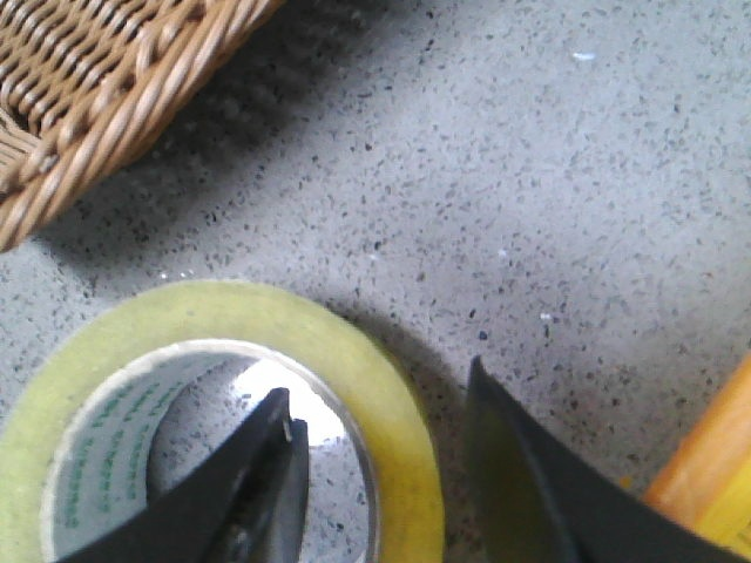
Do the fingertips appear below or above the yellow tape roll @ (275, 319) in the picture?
below

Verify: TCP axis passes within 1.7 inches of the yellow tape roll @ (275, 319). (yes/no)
yes

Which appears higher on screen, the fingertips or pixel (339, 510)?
the fingertips

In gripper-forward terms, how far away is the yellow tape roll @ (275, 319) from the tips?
1.2 inches

